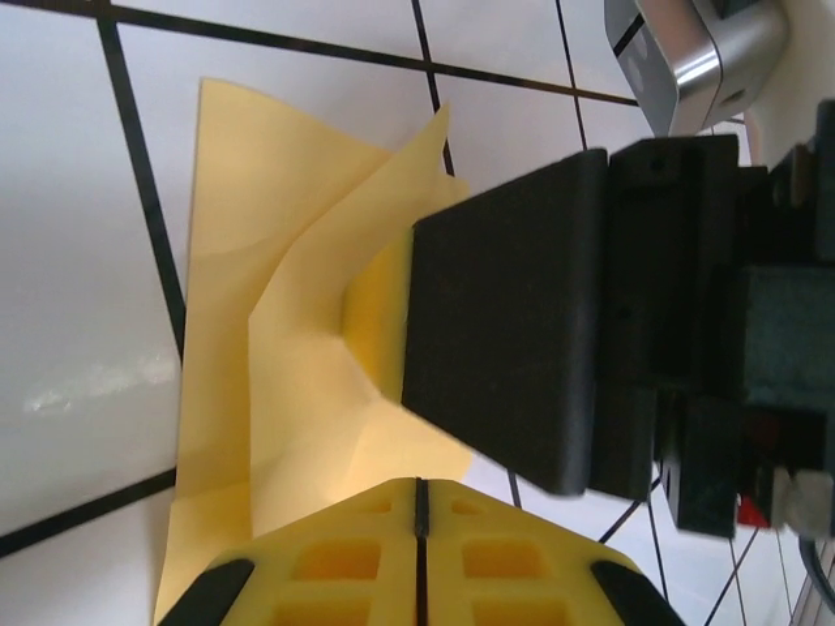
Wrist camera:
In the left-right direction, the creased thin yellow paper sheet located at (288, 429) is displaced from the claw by 0.03 meters left.
